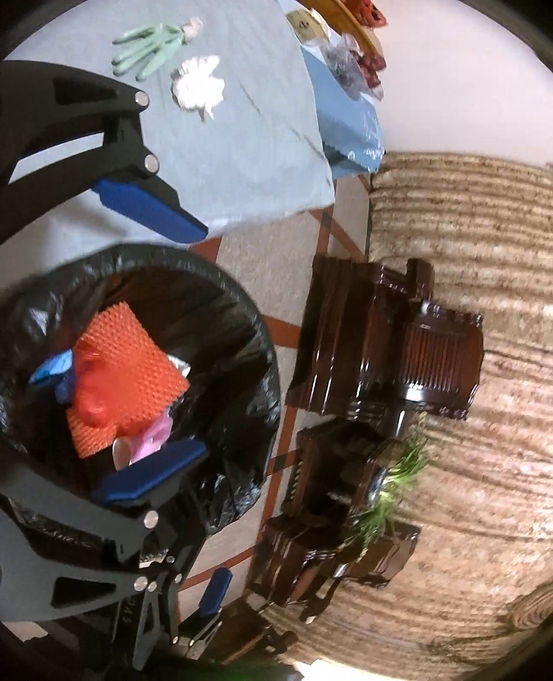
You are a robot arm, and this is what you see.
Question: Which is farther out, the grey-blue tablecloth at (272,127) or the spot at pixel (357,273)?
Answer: Probably the spot at pixel (357,273).

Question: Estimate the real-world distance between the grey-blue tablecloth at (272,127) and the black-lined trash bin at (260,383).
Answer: Looks like 37.7 centimeters.

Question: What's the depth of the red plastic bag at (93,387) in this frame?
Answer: Around 22.9 centimeters.

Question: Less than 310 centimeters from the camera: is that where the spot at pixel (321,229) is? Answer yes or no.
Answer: Yes.

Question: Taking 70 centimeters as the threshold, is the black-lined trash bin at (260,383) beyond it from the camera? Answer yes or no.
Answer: No.

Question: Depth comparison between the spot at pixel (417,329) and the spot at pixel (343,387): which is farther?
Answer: The spot at pixel (417,329), I'd say.

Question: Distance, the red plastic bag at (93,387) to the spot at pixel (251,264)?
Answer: Looks like 86.7 centimeters.

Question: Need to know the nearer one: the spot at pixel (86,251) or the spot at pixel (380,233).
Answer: The spot at pixel (86,251) is closer to the camera.

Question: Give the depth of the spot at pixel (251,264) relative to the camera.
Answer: I'd say 101.2 centimeters.

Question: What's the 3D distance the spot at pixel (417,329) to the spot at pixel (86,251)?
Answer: Around 174.0 centimeters.

